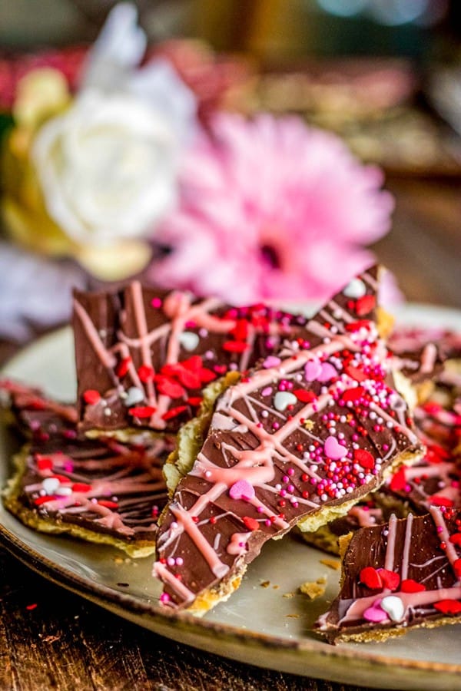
The distance from the pink gerbera daisy near (270, 212) to the white rose near (107, 167) is 67 mm.
The estimated width of the pink gerbera daisy near (270, 212) is 95 mm.
The picture puts the pink gerbera daisy near (270, 212) at a depth of 520 mm.
In camera coordinates, the white rose near (107, 167) has a depth of 512 mm.
To fit around the white rose near (107, 167), the fingers should spread 62 mm.
